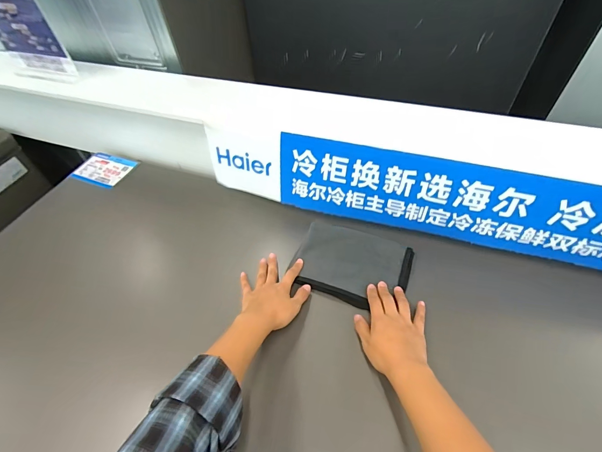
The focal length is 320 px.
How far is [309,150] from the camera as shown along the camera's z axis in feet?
1.923

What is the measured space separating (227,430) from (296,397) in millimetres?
142

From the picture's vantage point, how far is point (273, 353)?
1.584ft

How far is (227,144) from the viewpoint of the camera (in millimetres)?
655

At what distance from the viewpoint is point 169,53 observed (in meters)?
0.801

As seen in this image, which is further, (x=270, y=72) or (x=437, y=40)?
(x=270, y=72)

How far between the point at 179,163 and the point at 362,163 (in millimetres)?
501

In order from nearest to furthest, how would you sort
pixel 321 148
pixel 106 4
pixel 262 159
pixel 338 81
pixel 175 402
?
pixel 175 402 → pixel 321 148 → pixel 262 159 → pixel 106 4 → pixel 338 81

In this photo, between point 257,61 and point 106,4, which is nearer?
point 106,4

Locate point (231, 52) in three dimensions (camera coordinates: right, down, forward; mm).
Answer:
(-213, -523, 992)

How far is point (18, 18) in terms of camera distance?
726mm

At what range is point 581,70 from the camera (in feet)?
2.132

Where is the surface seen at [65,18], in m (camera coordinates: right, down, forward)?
(-0.603, -0.529, 0.831)

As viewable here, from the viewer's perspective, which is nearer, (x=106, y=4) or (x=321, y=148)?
(x=321, y=148)

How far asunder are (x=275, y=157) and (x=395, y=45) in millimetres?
565

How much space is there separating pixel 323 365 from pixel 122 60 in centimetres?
90.5

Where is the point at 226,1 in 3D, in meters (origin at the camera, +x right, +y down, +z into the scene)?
(-0.210, -0.626, 0.923)

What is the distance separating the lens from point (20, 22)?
728 mm

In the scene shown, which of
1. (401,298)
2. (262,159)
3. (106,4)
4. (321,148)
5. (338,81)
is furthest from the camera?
(338,81)

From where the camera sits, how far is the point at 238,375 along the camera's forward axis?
38.2 centimetres

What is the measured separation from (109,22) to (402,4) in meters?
0.737

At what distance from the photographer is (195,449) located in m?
0.285

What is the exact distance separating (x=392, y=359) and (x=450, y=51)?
32.92 inches
